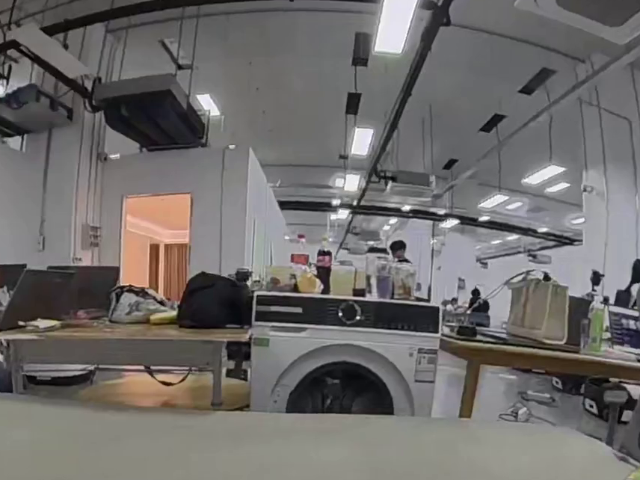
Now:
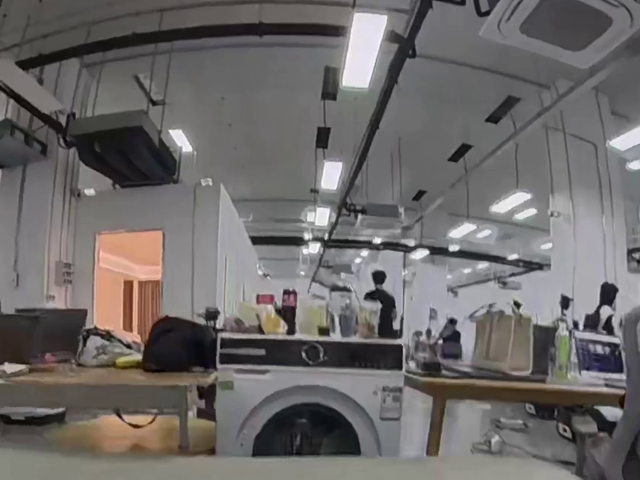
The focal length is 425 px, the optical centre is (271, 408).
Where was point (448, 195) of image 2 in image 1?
[480, 165]
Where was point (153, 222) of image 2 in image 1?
[181, 186]
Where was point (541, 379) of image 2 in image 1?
[574, 349]
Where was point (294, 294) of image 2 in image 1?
[329, 255]
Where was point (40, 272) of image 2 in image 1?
[67, 235]
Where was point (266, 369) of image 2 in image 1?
[302, 327]
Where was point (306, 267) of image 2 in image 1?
[333, 233]
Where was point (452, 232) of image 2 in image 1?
[483, 202]
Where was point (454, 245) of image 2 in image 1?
[484, 216]
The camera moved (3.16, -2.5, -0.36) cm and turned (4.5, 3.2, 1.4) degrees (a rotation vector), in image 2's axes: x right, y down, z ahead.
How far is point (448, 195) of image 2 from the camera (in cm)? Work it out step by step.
Same point in image 1: (480, 165)
Lens distortion: too large to triangulate
Depth by eye: about 741.5 cm
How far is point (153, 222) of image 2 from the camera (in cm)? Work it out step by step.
Same point in image 1: (181, 186)
Lens distortion: too large to triangulate
Depth by eye: about 582.7 cm
